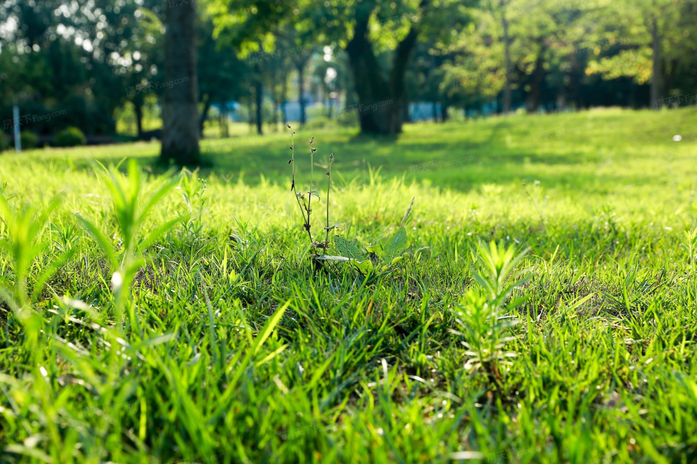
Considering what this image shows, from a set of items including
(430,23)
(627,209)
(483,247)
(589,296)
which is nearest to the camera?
(483,247)

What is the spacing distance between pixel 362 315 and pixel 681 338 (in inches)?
50.8

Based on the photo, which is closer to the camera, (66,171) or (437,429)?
(437,429)

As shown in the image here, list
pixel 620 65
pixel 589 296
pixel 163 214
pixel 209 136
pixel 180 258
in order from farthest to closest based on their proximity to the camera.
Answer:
pixel 209 136 → pixel 620 65 → pixel 163 214 → pixel 180 258 → pixel 589 296

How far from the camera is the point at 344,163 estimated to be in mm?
9906

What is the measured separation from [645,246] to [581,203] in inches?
65.0

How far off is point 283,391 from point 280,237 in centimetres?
157

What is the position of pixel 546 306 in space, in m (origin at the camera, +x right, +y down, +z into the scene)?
(0.93, 0.35, 2.24)

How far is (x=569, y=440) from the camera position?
128 cm

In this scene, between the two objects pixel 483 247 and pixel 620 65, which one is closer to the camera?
pixel 483 247

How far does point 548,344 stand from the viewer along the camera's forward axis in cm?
183

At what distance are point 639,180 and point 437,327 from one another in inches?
248

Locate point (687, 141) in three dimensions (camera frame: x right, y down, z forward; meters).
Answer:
(8.98, -2.39, 12.66)

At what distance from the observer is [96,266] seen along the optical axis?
2424 millimetres

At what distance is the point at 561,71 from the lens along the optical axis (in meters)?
44.0

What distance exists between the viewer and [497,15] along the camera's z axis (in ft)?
58.2

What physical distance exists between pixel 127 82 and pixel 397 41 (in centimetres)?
2544

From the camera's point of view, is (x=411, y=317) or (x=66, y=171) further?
(x=66, y=171)

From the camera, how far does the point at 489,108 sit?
64000 millimetres

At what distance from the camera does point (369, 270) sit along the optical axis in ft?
7.71

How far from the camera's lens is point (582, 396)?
1.51 metres

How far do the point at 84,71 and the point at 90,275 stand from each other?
3871 centimetres

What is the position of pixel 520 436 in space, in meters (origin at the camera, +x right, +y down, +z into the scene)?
(0.48, 0.57, 1.33)
